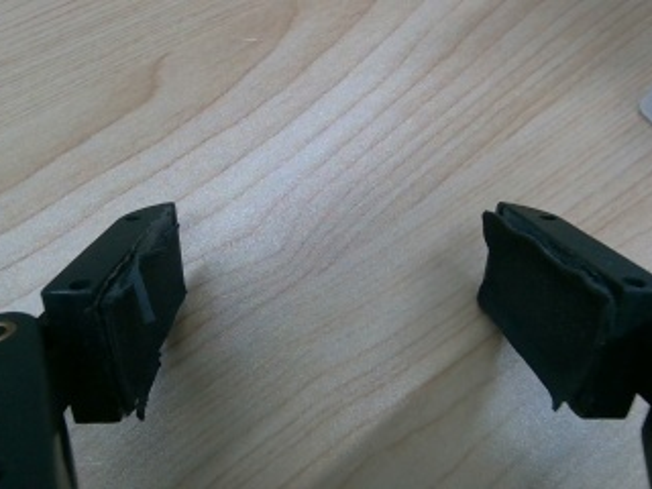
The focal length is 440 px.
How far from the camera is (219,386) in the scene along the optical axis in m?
0.09

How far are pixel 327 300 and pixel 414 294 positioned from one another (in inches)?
0.81

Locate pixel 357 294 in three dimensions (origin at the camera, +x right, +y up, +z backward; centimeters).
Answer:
(0.7, -1.2, -10.3)

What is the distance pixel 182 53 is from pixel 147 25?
18 millimetres

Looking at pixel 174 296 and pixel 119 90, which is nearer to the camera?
pixel 174 296

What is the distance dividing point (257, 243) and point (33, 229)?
5.6cm

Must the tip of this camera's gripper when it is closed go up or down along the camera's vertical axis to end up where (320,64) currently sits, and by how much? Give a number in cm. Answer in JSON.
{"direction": "up", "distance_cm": 5.0}

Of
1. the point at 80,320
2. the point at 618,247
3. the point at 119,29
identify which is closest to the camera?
the point at 80,320

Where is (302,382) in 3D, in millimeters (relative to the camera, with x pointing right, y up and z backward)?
(-5, -29, -94)

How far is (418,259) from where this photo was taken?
0.11 meters

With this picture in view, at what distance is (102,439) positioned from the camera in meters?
0.09

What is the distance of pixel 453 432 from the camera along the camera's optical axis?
0.09 meters

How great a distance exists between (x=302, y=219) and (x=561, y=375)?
0.212 ft

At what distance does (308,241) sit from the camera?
108 mm

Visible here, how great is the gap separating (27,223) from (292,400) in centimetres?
7.8

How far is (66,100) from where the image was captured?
0.12 meters

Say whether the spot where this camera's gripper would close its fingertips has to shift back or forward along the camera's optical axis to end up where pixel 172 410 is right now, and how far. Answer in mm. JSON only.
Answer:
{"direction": "back", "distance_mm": 18}

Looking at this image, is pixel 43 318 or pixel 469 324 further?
pixel 469 324

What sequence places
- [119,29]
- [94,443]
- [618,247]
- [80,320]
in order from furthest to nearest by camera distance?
[119,29], [618,247], [94,443], [80,320]

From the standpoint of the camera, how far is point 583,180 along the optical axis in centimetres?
12.1

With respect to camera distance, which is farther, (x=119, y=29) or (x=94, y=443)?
(x=119, y=29)

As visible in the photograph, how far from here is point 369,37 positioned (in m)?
0.14

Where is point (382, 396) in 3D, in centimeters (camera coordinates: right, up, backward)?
(1.2, -3.2, -9.4)

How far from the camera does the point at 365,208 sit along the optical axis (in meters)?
0.11

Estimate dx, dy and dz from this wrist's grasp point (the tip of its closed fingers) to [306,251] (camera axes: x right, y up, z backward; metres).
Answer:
(-0.004, -0.006, 0.001)

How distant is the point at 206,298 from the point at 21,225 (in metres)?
0.05

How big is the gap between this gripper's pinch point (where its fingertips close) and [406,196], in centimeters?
2.4
